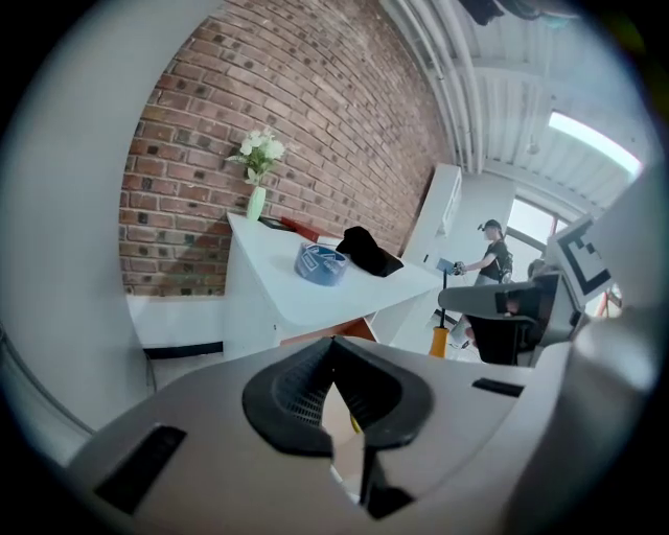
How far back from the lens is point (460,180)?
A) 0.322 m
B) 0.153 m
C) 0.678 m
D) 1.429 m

D)

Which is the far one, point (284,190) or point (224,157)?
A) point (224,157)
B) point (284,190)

B)

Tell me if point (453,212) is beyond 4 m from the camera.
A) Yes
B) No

B)

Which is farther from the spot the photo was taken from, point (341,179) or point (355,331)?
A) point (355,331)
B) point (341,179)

B)

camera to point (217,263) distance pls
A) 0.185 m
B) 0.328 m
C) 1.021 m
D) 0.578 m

D)

